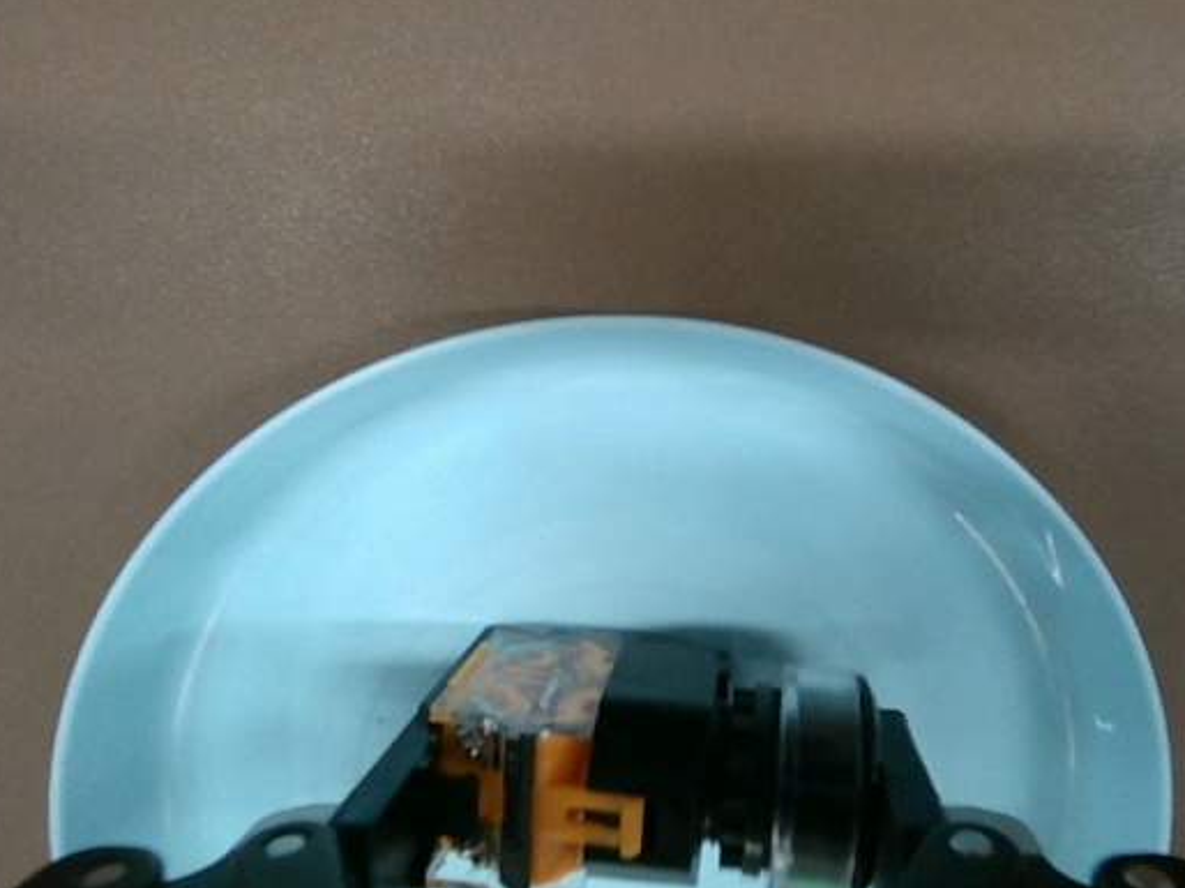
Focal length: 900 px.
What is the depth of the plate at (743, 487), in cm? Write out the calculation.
Real size ≈ 15.7 cm
Opposite edges: (109, 594), (1119, 596)
Apparent size = √((1119 − 109)² + (596 − 594)²) = 1010 px
Depth = focal length × real size / apparent size = 900 × 15.7 / 1010 = 14.0 cm
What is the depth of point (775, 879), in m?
0.129
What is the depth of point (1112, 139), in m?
0.145
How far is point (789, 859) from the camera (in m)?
0.127
